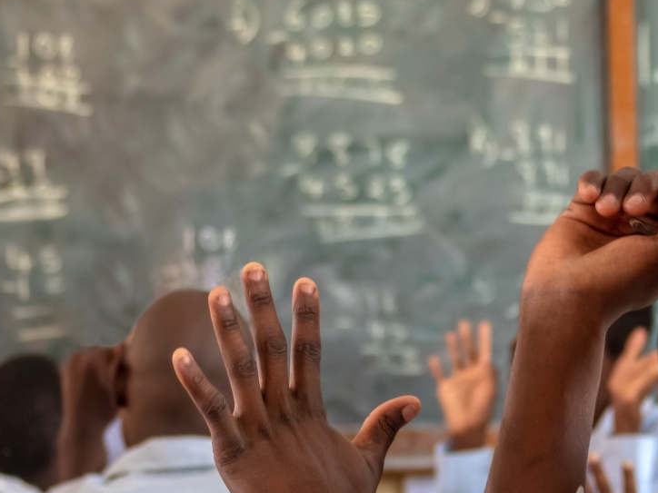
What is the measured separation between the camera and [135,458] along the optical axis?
1773 mm

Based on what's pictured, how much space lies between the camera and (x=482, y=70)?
351 centimetres

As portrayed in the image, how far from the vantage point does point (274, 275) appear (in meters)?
3.48

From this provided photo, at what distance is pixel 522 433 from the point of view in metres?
1.11

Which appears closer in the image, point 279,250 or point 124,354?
point 124,354

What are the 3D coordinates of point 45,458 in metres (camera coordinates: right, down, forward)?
(-0.75, 0.56, 2.86)

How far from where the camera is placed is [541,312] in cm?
116

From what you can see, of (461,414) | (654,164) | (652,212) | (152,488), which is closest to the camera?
(652,212)

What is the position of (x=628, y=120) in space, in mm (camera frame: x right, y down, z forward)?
(950, -401, 3479)

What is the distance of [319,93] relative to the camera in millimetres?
3548

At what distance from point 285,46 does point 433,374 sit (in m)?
1.17

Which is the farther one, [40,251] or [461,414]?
[40,251]

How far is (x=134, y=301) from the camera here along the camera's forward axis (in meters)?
3.50

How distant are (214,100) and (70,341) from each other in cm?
91

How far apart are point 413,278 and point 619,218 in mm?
2176

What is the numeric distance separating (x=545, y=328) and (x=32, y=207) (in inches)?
106

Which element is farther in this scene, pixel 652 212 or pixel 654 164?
pixel 654 164

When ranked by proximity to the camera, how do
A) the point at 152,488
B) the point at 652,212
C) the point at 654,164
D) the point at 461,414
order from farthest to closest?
the point at 654,164 > the point at 461,414 > the point at 152,488 > the point at 652,212

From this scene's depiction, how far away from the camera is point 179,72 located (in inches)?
141

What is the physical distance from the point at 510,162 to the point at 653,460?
49.3 inches

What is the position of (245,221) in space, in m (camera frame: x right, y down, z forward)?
(-0.27, -0.08, 3.52)

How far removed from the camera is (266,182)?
3.53 m

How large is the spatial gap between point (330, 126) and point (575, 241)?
2.31 metres
